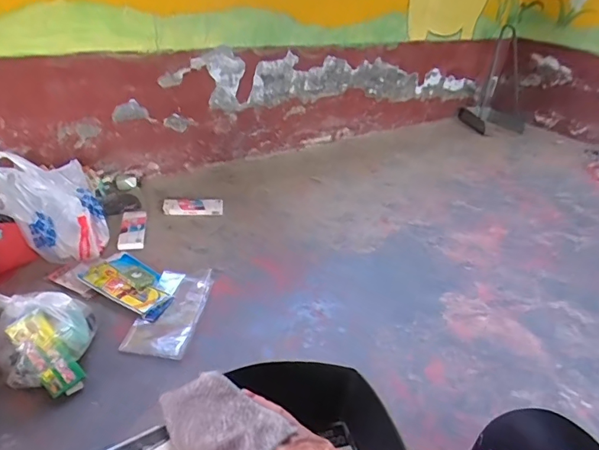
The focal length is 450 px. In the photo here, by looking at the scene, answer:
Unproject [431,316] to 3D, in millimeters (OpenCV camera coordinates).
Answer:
(377, 261, 1288)

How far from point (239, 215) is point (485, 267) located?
0.91 metres

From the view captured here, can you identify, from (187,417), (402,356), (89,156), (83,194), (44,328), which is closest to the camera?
(187,417)

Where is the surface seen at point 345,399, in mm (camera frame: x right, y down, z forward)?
(89, 340, 875)

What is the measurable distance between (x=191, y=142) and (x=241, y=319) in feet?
3.39

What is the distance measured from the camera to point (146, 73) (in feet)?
5.68

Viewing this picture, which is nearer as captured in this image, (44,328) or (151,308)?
(44,328)

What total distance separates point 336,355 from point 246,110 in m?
1.36

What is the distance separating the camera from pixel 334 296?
1.34 meters

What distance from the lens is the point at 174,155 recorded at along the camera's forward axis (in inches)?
76.97

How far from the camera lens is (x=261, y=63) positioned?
2.08m

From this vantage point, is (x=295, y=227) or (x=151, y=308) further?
(x=295, y=227)

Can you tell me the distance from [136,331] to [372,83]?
6.640 ft

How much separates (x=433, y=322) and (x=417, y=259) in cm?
32.0

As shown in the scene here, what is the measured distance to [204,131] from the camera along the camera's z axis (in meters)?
2.00

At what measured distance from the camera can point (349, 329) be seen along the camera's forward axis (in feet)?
4.00

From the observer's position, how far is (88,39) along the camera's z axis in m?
1.57

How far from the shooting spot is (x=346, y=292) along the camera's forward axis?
135.5 cm

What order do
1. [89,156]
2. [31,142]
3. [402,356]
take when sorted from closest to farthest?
[402,356] < [31,142] < [89,156]

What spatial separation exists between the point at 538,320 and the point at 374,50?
179.6 cm

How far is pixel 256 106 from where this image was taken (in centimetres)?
215.8

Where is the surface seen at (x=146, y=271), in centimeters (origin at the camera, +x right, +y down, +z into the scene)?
(-45.0, 13.7, 131.8)
